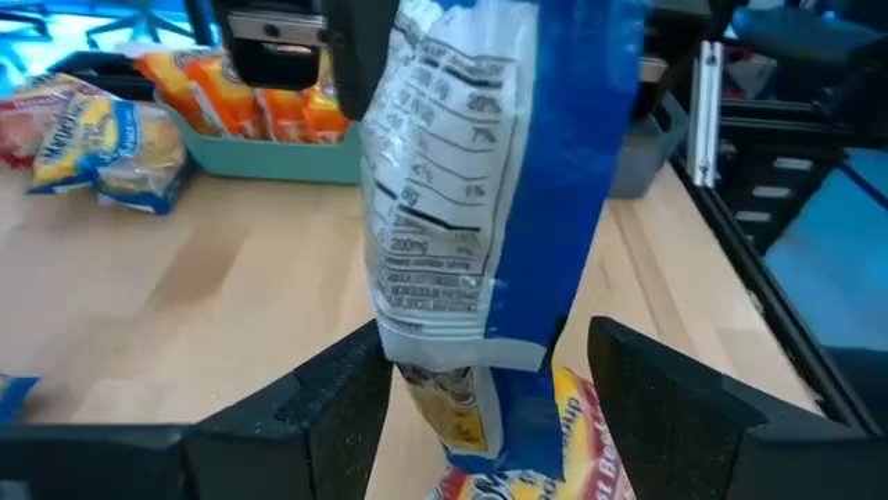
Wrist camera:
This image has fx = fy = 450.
Measured at the fingertips, my distance to the hanging packet near (465, 181) is 0.048 meters.
